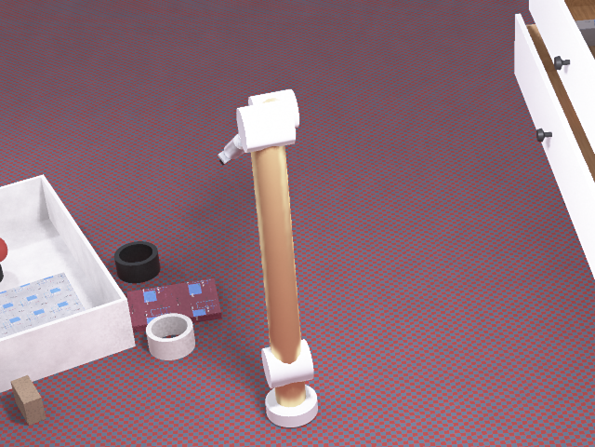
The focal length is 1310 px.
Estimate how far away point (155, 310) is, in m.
2.806
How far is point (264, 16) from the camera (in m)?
4.140
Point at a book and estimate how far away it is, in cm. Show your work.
Location: (175, 301)
Edges: (129, 312), (217, 298)
Span in pixels = sqrt((217 - 129)^2 + (312 - 298)^2) = 89 px
Real span ≈ 19.1 cm
Distance = focal length * real span / span in pixels = 1310 * 19.1 / 89 = 281.1 cm
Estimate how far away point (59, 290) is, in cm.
280.2
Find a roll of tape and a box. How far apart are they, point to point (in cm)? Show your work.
Roll of tape: pixel (170, 345), depth ≈ 266.1 cm
Box: pixel (28, 399), depth ≈ 251.9 cm
Offset across the image ≈ 27.6 cm
Depth offset = 266.1 - 251.9 = 14.2 cm
Total distance = sqrt(offset across the image^2 + depth offset^2) = sqrt(27.6^2 + 14.2^2) = 31.0 cm
